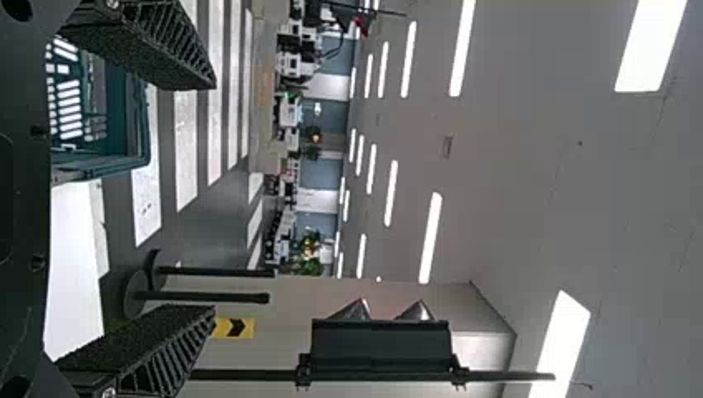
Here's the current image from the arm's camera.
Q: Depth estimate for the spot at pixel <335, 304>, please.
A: The depth is 2.87 m.
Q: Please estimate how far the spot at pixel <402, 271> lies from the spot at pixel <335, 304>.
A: Best guess: 3.01 m.
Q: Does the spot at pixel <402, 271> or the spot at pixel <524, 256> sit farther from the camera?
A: The spot at pixel <402, 271> is more distant.
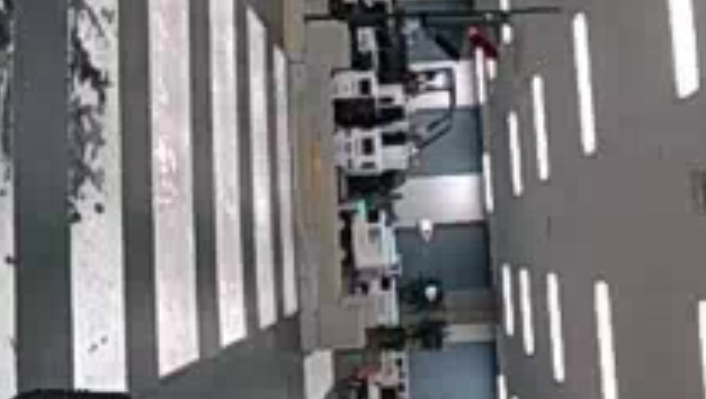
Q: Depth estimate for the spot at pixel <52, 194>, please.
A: The depth is 2.30 m.
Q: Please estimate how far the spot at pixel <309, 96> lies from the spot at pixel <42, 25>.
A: Best guess: 5.15 m.
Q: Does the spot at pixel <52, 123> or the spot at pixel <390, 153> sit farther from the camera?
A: The spot at pixel <390, 153> is more distant.
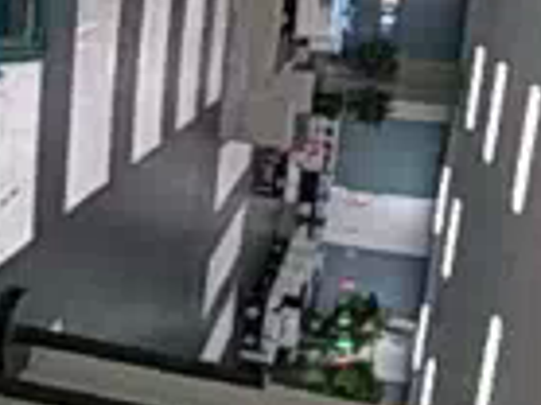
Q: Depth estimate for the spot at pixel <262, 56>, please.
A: The depth is 7.58 m.
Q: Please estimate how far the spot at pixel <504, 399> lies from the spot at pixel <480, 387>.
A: Best guess: 0.93 m.
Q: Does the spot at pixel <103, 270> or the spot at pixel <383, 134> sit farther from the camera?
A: The spot at pixel <383, 134> is more distant.
